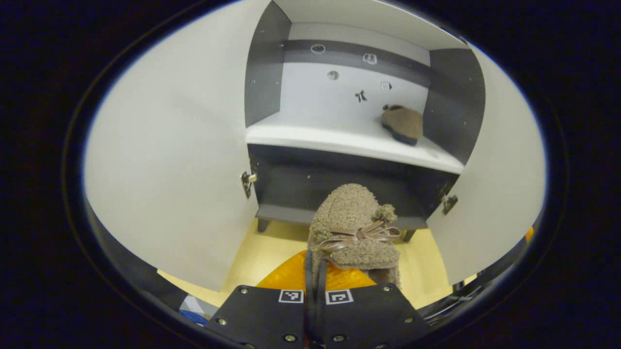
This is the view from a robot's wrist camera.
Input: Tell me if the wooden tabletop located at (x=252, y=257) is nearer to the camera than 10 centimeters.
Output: no
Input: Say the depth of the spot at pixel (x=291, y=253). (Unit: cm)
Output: about 25.0 centimeters
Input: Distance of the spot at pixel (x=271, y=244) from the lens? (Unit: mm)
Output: about 265 millimeters
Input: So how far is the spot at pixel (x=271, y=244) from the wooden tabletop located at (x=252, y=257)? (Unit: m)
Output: about 0.049 meters
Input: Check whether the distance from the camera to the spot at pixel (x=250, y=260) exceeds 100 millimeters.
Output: yes
